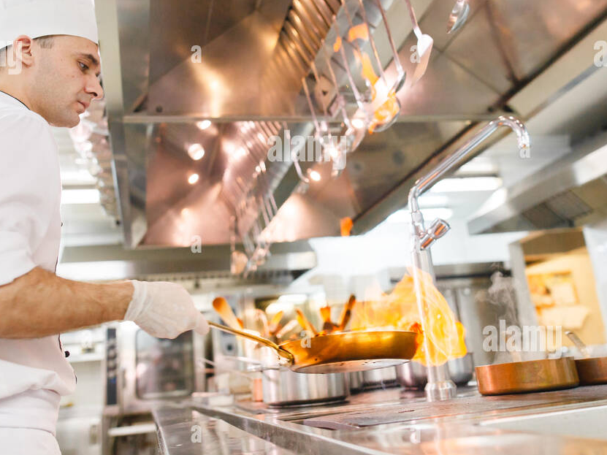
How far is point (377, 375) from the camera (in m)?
2.237
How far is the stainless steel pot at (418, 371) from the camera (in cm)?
184.0
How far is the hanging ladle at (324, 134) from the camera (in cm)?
192.1
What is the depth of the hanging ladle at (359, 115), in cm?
178.1
